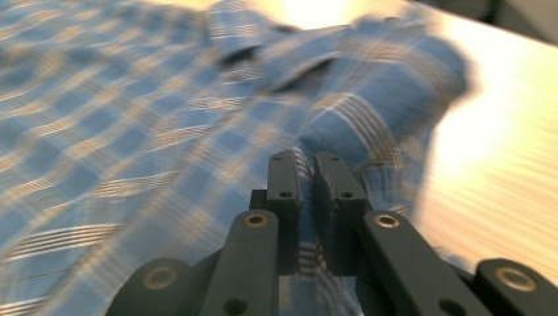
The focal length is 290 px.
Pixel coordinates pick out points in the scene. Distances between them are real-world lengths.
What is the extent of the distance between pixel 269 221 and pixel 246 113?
17.1 centimetres

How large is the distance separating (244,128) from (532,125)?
0.853 ft

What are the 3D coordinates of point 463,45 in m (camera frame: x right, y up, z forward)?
(0.222, 0.134, 0.339)

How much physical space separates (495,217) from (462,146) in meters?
0.06

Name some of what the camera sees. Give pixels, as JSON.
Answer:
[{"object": "sleeve fabric", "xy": [369, 125]}]

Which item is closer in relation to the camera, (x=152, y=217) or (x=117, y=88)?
(x=152, y=217)

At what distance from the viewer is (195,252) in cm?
16.1

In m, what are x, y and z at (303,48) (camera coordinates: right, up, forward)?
(0.021, 0.094, 0.245)

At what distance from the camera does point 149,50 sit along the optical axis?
0.909ft

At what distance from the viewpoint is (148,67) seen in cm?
26.1

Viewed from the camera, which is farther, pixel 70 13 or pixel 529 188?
pixel 70 13

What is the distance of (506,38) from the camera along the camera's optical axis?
1.171 feet

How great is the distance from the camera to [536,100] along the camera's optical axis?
0.28 meters

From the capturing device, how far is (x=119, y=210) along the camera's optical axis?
176mm

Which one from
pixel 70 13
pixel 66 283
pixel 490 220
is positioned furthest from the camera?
pixel 70 13

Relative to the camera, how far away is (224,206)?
0.18 m

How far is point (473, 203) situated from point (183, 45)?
288mm

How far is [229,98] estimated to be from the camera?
0.24 m
